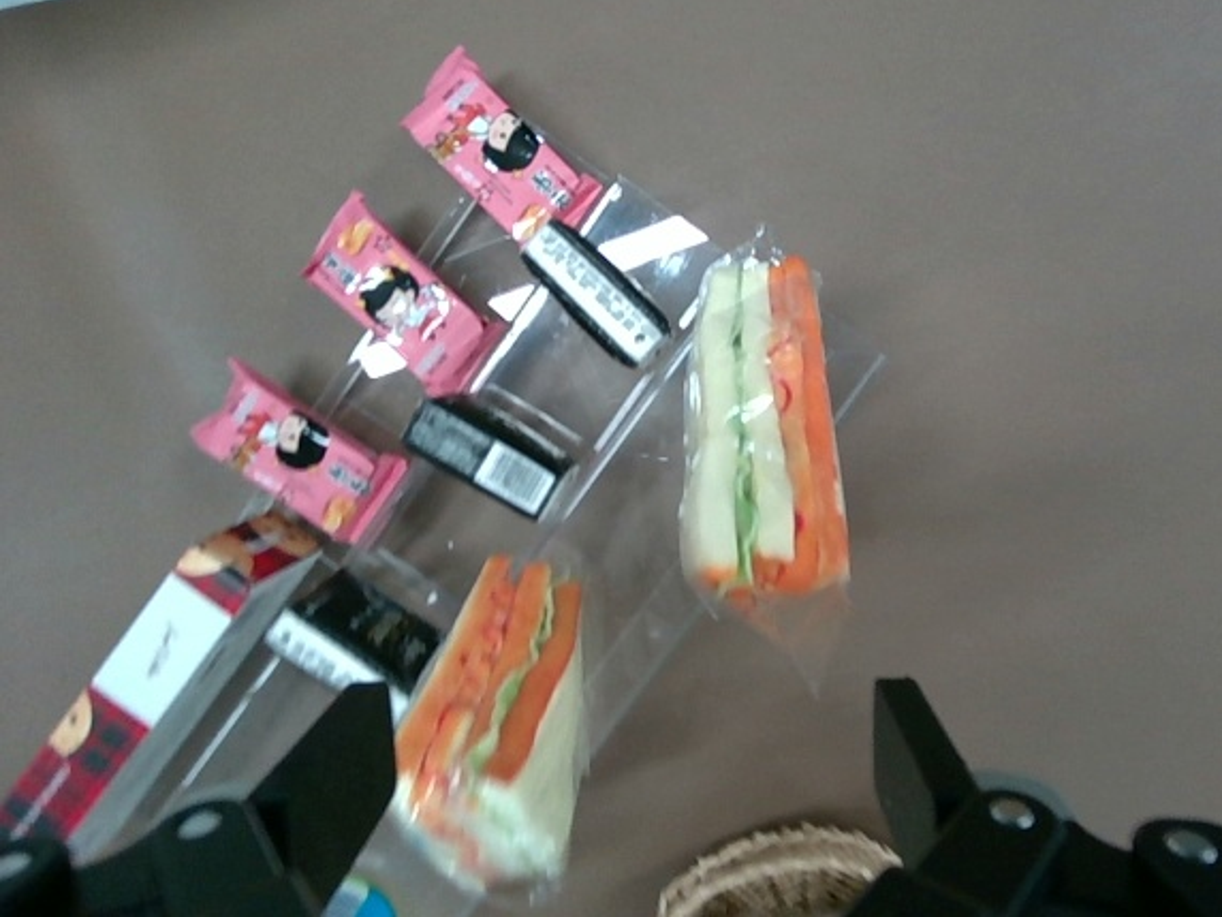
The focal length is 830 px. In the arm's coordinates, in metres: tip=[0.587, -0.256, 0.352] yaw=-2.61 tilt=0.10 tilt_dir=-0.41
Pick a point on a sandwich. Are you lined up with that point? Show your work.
Sandwich: at (496, 736)
Where the gripper would land: (685, 554)
Error right in the image ~ -0.067 m
Error up in the image ~ -0.066 m
Image right, in the arm's axes = (cos(yaw), sin(yaw)) = (cos(-2.61), sin(-2.61)) = (-0.862, -0.507)
Image up, in the arm's axes = (-sin(yaw), cos(yaw)) = (0.507, -0.862)
Move = error right * image right + error up * image up = -0.067 * (-0.862, -0.507) + (-0.066) * (0.507, -0.862) = (0.024, 0.091) m
New position = tip + move = (0.587, -0.256) + (0.024, 0.091) = (0.611, -0.165) m
Length of the move = sqrt(0.024**2 + 0.091**2) = 0.094 m
Lined up (within 0.02 m)? 0.094 >= 0.02, so no
